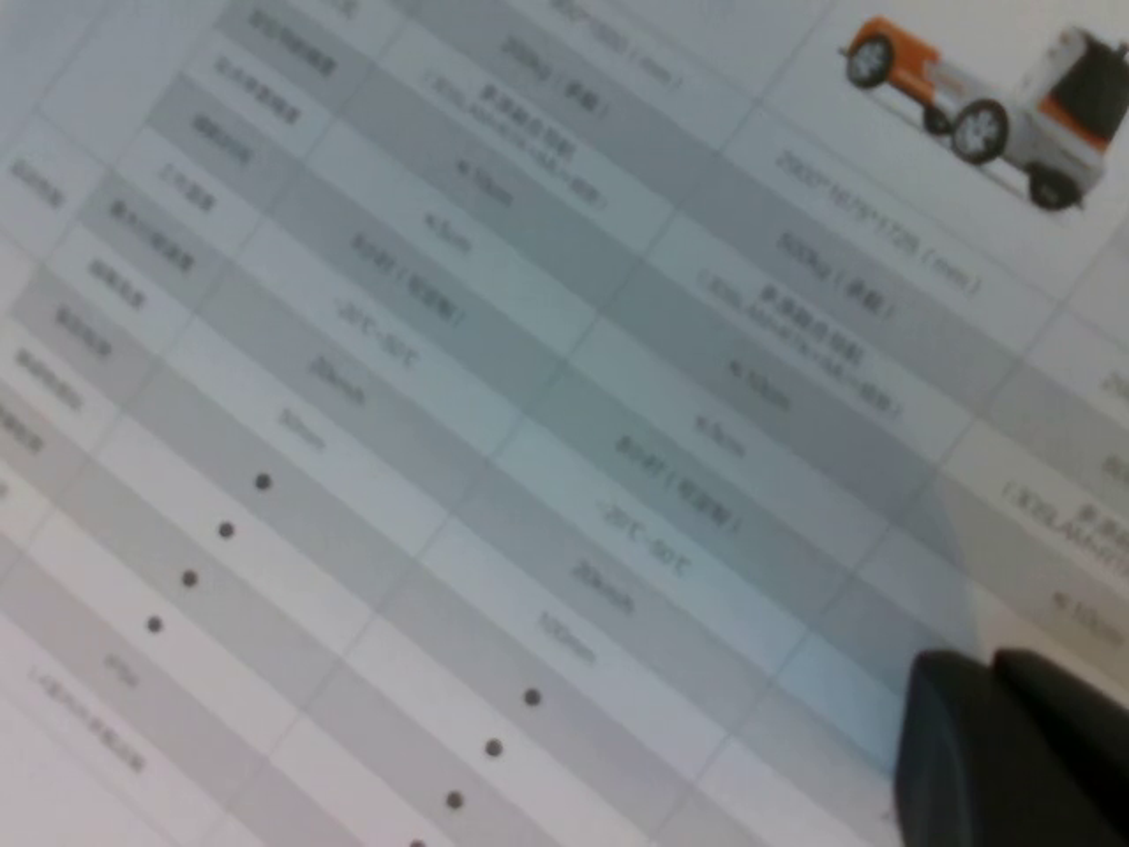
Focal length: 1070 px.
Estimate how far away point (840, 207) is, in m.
0.130
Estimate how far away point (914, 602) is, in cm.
12.4
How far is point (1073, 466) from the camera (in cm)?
12.3
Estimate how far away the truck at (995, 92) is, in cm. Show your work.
True size ≈ 3.2 cm
Edges: (853, 39), (1114, 137)
Apparent size = √((1114 - 853)² + (137 - 39)²) = 279 px
Distance from the camera = focal length · true size / apparent size = 1070 · 3.2 / 279 = 12.3 cm
